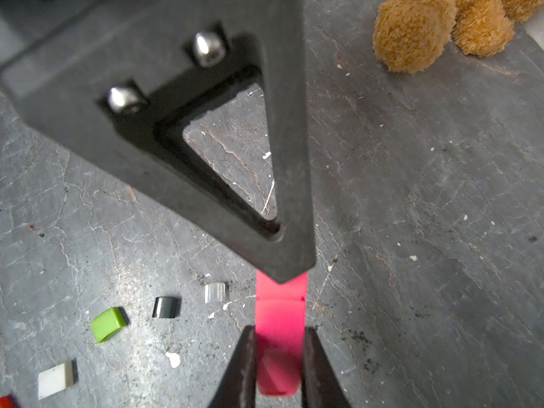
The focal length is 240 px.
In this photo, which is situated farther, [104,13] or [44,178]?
[44,178]

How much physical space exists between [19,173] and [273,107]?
0.295 m

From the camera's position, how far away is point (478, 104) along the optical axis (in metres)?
0.264

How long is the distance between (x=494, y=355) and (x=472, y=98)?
252 millimetres

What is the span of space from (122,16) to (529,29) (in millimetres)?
502

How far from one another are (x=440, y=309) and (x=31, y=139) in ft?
1.350

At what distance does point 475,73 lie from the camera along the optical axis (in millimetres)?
278

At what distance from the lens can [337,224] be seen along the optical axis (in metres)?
0.219

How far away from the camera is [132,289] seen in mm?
201

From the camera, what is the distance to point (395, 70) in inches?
9.90

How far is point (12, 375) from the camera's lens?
18.3 cm

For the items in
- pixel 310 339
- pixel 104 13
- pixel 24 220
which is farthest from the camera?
pixel 24 220

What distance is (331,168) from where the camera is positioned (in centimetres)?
23.7

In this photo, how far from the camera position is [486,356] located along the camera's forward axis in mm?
187

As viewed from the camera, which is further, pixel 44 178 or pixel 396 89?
pixel 396 89

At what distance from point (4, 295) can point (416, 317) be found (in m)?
0.339

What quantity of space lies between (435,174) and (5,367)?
0.397 meters

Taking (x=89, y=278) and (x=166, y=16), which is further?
(x=89, y=278)

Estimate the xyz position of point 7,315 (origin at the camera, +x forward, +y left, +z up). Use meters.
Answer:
(0.195, 0.208, -0.082)

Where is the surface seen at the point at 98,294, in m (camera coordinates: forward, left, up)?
(0.200, 0.141, -0.069)

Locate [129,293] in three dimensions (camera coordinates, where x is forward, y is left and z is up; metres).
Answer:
(0.200, 0.117, -0.068)

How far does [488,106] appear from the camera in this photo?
0.263 meters

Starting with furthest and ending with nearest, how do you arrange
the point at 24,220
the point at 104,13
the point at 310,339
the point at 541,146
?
1. the point at 541,146
2. the point at 24,220
3. the point at 310,339
4. the point at 104,13
